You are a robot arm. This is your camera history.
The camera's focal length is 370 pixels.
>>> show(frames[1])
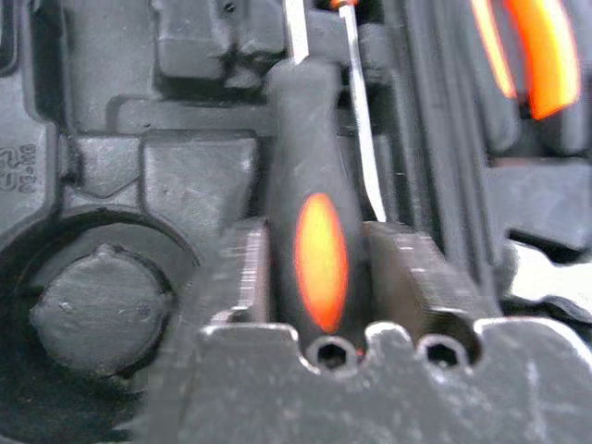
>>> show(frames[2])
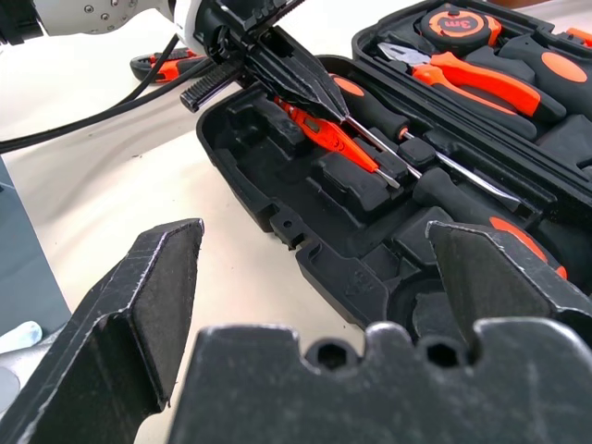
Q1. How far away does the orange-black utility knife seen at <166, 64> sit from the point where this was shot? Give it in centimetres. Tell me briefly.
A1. Looks like 33.4 centimeters.

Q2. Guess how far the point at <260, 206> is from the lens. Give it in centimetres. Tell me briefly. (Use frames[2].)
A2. Roughly 21.4 centimeters from the viewpoint.

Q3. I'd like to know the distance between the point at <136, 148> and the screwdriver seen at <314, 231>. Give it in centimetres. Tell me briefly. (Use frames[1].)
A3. I'd say 6.2 centimeters.

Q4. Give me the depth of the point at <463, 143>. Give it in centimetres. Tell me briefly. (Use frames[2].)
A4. 24.0 centimeters.

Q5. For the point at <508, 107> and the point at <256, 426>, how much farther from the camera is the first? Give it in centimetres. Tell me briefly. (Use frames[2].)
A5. The gap is 22.0 centimeters.

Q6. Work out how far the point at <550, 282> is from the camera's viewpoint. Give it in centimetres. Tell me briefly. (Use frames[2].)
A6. 6.4 centimeters, roughly.

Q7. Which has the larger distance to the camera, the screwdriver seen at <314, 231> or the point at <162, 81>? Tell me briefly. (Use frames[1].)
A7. The point at <162, 81> is further away.

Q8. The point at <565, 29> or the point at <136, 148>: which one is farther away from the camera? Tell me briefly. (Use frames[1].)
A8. The point at <565, 29> is farther.

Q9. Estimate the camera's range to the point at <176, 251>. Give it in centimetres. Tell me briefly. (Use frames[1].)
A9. It's roughly 10.8 centimeters from the lens.

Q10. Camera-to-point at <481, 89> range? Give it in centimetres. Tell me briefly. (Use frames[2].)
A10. The point at <481, 89> sits about 27.2 centimeters away.

